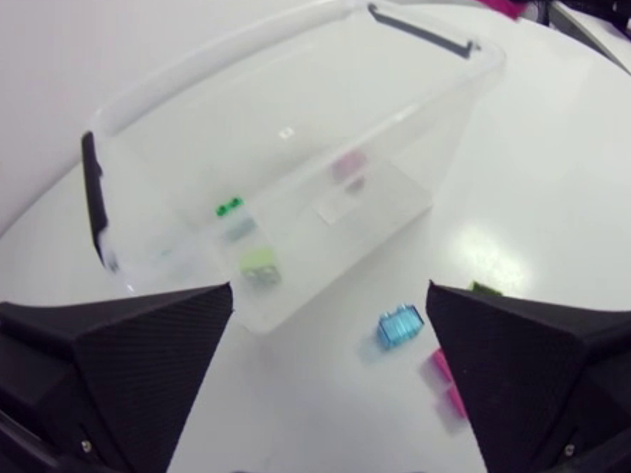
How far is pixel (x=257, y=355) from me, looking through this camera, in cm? Close to 26.9 cm.
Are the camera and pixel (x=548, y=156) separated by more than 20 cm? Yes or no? yes
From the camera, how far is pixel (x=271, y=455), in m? I'd say 0.221 m.
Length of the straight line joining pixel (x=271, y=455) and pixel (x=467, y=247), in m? About 0.264 m apart.
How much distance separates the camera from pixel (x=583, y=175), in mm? It's roughly 312 mm from the lens.
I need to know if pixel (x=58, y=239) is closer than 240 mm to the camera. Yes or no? no
